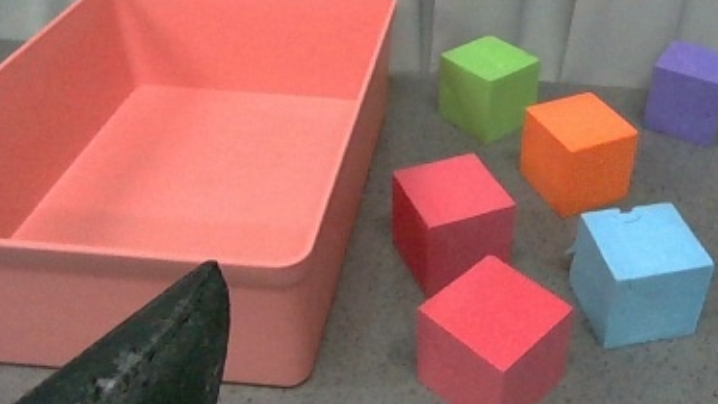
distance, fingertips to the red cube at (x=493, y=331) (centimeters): 29.7
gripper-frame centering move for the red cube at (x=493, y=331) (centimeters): 0.1 right, then 20.7 down
